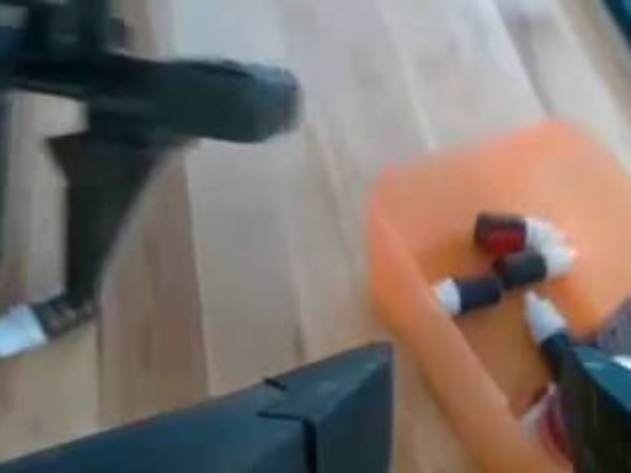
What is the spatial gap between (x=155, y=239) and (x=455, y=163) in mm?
142

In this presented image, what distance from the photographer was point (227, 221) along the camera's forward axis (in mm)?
324

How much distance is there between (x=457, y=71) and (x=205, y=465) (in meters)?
0.39

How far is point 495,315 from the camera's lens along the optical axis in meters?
0.31

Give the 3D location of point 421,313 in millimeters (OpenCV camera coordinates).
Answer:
(45, 32, 267)

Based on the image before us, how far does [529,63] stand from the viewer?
0.42 m

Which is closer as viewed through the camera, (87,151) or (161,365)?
(87,151)

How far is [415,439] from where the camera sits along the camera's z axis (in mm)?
272

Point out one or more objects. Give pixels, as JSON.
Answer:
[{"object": "orange tray", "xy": [453, 327]}]

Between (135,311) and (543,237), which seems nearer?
(135,311)

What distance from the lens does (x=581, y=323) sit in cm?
31.1

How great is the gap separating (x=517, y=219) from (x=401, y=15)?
7.08 inches

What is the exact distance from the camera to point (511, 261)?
0.31 m

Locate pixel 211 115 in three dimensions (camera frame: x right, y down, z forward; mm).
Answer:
(-30, -36, 203)

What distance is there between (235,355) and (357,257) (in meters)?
0.08

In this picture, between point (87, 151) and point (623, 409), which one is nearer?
point (623, 409)

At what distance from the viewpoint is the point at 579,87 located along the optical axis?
0.41 m

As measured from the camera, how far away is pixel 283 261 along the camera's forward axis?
0.31 meters
